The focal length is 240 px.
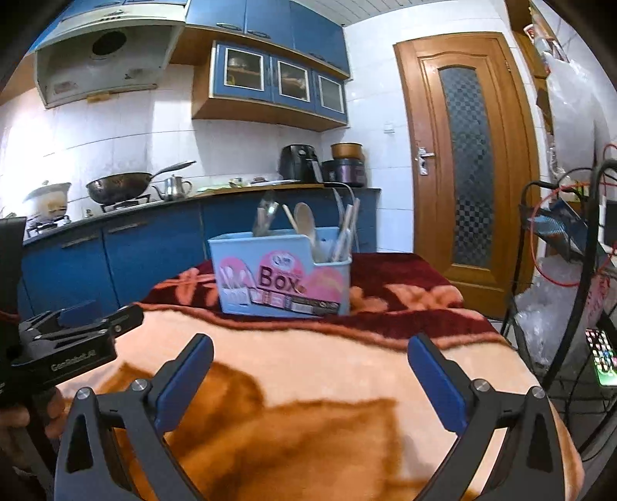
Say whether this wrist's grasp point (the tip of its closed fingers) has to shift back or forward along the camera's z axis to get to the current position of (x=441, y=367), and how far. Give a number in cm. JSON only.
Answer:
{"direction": "back", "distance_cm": 5.2}

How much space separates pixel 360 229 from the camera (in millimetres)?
1528

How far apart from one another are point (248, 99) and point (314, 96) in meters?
0.526

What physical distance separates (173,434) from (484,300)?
1.584m

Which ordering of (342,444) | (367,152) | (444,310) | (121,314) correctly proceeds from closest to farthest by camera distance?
(342,444), (121,314), (444,310), (367,152)

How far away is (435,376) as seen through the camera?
0.078 metres

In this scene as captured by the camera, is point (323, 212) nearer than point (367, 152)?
Yes

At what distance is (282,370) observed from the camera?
20.7 centimetres

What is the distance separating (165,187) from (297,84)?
1.027 meters

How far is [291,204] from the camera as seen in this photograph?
109.3 cm

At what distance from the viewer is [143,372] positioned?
190mm

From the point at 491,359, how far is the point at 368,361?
0.132 meters

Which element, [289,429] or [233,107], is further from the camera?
[233,107]

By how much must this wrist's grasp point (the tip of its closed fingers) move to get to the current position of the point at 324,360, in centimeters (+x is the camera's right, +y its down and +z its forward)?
(1.3, 5.3, 8.9)

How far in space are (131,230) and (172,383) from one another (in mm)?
793

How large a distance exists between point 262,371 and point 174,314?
0.644 feet

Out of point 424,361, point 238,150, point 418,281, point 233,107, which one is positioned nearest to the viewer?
point 424,361

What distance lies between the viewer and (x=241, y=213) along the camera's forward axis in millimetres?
916

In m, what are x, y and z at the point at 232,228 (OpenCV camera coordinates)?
(-0.306, -0.157, 0.901)

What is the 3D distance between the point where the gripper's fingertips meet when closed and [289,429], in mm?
80

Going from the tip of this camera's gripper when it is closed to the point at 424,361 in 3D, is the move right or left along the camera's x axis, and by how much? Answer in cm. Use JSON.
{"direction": "right", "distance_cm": 5.0}

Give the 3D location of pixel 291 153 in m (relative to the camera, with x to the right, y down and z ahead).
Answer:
(-0.107, -0.686, 1.304)

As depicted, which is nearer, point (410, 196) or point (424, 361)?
point (424, 361)

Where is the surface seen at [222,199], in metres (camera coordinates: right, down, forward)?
(-0.334, -0.265, 0.846)

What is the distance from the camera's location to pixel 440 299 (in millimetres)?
326

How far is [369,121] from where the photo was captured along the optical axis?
146.3 cm

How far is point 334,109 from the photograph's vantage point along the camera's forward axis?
1.437m
